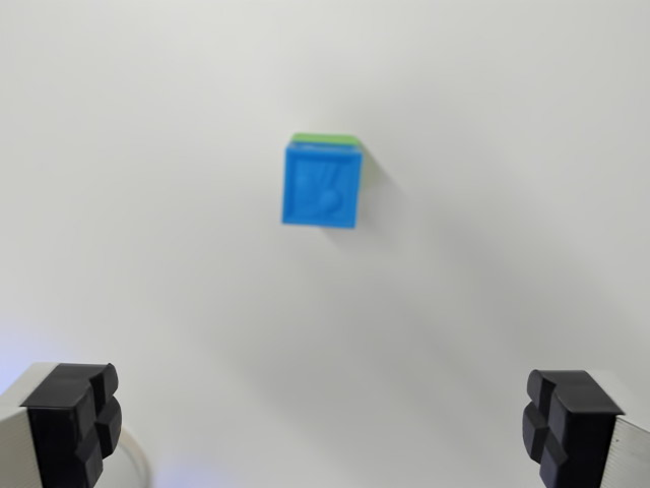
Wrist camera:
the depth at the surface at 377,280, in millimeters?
492 mm
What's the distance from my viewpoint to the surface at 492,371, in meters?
0.520 m
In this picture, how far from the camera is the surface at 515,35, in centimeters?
43.5 cm
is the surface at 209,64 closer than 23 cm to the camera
no
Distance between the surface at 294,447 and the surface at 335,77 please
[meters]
0.371 m
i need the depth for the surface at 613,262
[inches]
19.3 in
